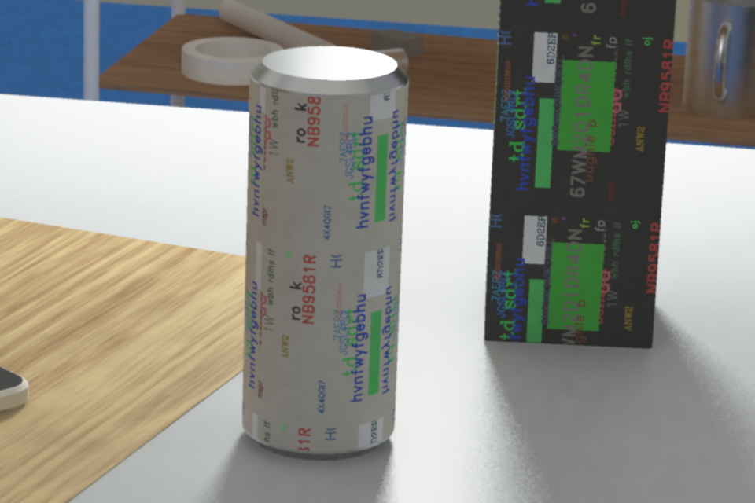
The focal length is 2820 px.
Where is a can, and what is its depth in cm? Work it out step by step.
Position in the image: (323, 251)
Edges: (320, 460), (329, 47)
Apparent size = √((329 − 320)² + (460 − 47)²) = 413 px
Physical size ≈ 14.0 cm
Distance from the camera = focal length × physical size ÷ apparent size = 2820 × 14.0 ÷ 413 = 95.6 cm
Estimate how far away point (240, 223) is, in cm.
121.3
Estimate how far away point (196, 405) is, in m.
1.005
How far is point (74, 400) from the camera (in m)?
1.004
